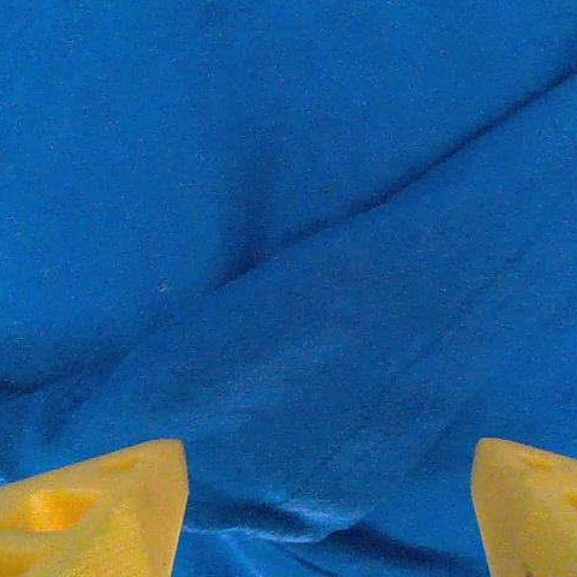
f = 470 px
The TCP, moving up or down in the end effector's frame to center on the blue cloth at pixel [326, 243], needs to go 3.3 cm up.
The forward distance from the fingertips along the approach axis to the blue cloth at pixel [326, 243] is 3.6 cm.
